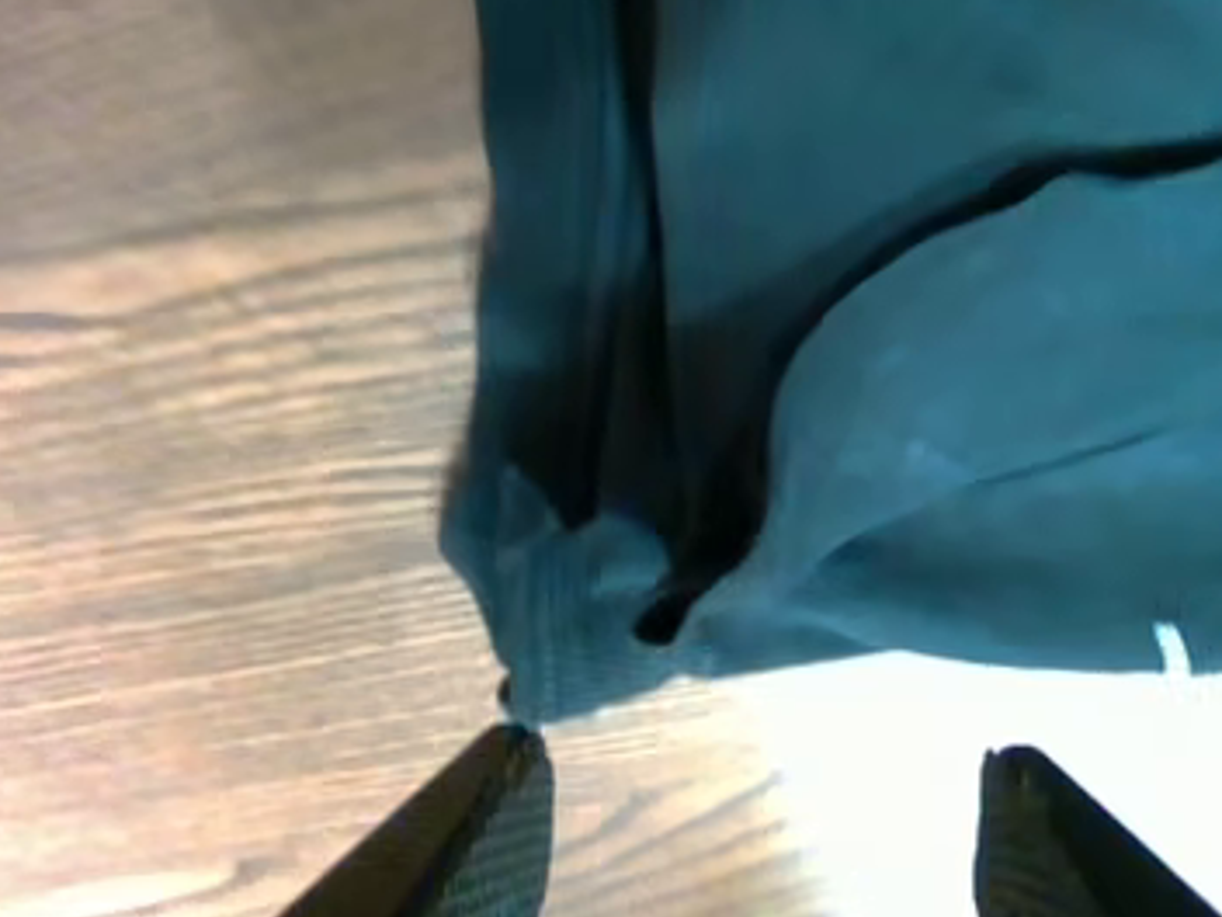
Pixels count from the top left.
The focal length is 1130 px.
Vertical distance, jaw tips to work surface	4 inches.
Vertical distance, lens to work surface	6 inches.
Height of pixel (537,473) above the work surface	0 inches.
